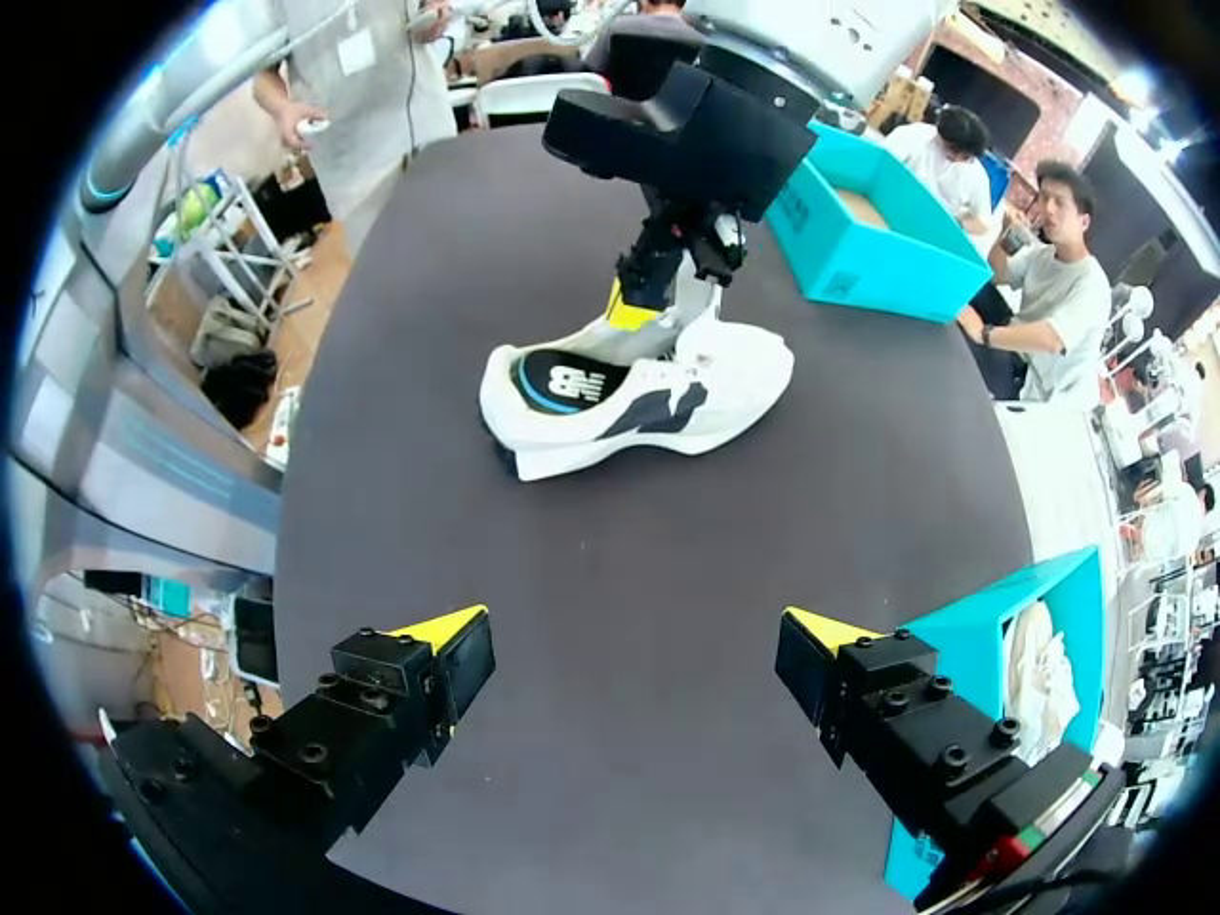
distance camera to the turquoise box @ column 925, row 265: 373 mm
